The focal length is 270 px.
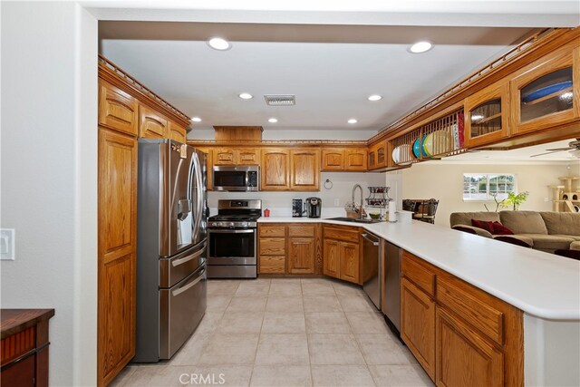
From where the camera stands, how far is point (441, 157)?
8.60ft

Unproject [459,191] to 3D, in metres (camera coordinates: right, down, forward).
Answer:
(5.20, -0.06, 8.16)

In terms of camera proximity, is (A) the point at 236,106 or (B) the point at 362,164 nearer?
(A) the point at 236,106

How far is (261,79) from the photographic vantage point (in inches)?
99.3

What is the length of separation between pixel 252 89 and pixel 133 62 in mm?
1063

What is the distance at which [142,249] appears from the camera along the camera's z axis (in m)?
2.02

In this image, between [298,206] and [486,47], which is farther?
[298,206]

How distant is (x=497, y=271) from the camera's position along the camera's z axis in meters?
1.46

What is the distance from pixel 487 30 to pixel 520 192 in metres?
8.53

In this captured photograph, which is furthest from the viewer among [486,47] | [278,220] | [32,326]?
[278,220]

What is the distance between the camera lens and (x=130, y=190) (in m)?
1.92

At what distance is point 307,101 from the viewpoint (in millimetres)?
3129

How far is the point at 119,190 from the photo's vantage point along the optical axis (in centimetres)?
179

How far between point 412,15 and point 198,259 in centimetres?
242

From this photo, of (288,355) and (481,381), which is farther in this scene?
(288,355)

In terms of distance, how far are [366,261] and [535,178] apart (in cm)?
797

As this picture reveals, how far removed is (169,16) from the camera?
126 cm

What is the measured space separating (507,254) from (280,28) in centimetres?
221

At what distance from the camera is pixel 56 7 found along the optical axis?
3.72ft

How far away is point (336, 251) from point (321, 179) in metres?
1.38

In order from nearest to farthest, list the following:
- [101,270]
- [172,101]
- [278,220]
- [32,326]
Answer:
[32,326] → [101,270] → [172,101] → [278,220]

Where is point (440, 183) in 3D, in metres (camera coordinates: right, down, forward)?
(4.58, -0.30, 8.10)

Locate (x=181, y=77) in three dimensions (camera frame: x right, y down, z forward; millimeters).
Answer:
(-1012, -1084, 2492)
